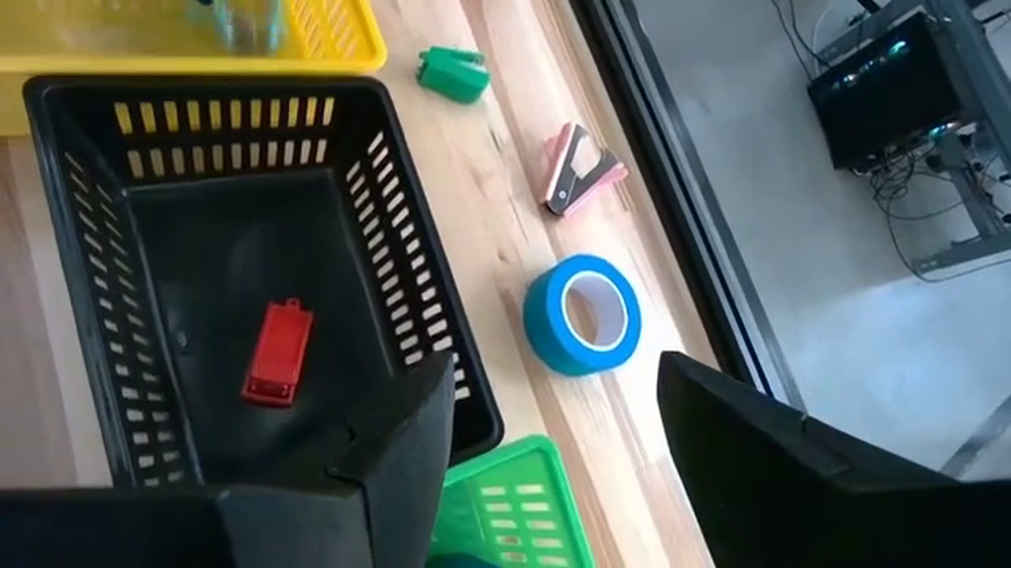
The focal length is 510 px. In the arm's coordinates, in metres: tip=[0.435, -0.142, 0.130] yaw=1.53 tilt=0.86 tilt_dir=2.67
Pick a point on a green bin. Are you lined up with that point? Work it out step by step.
Green bin: pixel (506, 497)
Spot straight below the gripper: (400, 438)
Gap right in the picture ≈ 0.041 m
Gap up in the picture ≈ -0.024 m
Picture right, in the arm's axes = (cos(yaw), sin(yaw)) = (cos(1.53), sin(1.53)) = (0.041, 0.999)
Picture up, in the arm's axes = (-sin(yaw), cos(yaw)) = (-0.999, 0.041)
Move = gap right × picture right + gap up × picture up = 0.041 × (0.041, 0.999) + (-0.024) × (-0.999, 0.041) = (0.026, 0.040) m
Goal = tip + move = (0.435, -0.142) + (0.026, 0.040) = (0.461, -0.102) m
Length of the move = √(0.026² + 0.040²) = 0.048 m
Lined up (within 0.02 m)? 0.048 ≥ 0.02, so no
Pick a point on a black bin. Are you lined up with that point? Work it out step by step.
Black bin: pixel (237, 237)
Spot straight below the gripper: (400, 438)
Gap right in the picture ≈ -0.079 m
Gap up in the picture ≈ 0.075 m
Picture right, in the arm's axes = (cos(yaw), sin(yaw)) = (cos(1.53), sin(1.53)) = (0.041, 0.999)
Picture up, in the arm's axes = (-sin(yaw), cos(yaw)) = (-0.999, 0.041)
Move = gap right × picture right + gap up × picture up = -0.079 × (0.041, 0.999) + 0.075 × (-0.999, 0.041) = (-0.078, -0.076) m
Goal = tip + move = (0.435, -0.142) + (-0.078, -0.076) = (0.357, -0.218) m
Length of the move = √((-0.078)² + (-0.076)²) = 0.109 m
Lined up (within 0.02 m)? 0.109 ≥ 0.02, so no
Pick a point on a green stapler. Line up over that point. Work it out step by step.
Green stapler: pixel (454, 71)
Spot straight below the gripper: (400, 438)
Gap right in the picture ≈ 0.005 m
Gap up in the picture ≈ 0.191 m
Picture right, in the arm's axes = (cos(yaw), sin(yaw)) = (cos(1.53), sin(1.53)) = (0.041, 0.999)
Picture up, in the arm's axes = (-sin(yaw), cos(yaw)) = (-0.999, 0.041)
Move = gap right × picture right + gap up × picture up = 0.005 × (0.041, 0.999) + 0.191 × (-0.999, 0.041) = (-0.191, 0.013) m
Goal = tip + move = (0.435, -0.142) + (-0.191, 0.013) = (0.244, -0.129) m
Length of the move = √((-0.191)² + 0.013²) = 0.191 m
Already lined up (within 0.02 m)? 0.191 ≥ 0.02, so no
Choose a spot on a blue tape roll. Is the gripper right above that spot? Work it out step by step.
Blue tape roll: pixel (585, 313)
Spot straight below the gripper: (400, 438)
Gap right in the picture ≈ 0.100 m
Gap up in the picture ≈ 0.074 m
Picture right, in the arm's axes = (cos(yaw), sin(yaw)) = (cos(1.53), sin(1.53)) = (0.041, 0.999)
Picture up, in the arm's axes = (-sin(yaw), cos(yaw)) = (-0.999, 0.041)
Move = gap right × picture right + gap up × picture up = 0.100 × (0.041, 0.999) + 0.074 × (-0.999, 0.041) = (-0.070, 0.103) m
Goal = tip + move = (0.435, -0.142) + (-0.070, 0.103) = (0.365, -0.039) m
Length of the move = √((-0.070)² + 0.103²) = 0.125 m
Lined up (within 0.02 m)? 0.125 ≥ 0.02, so no
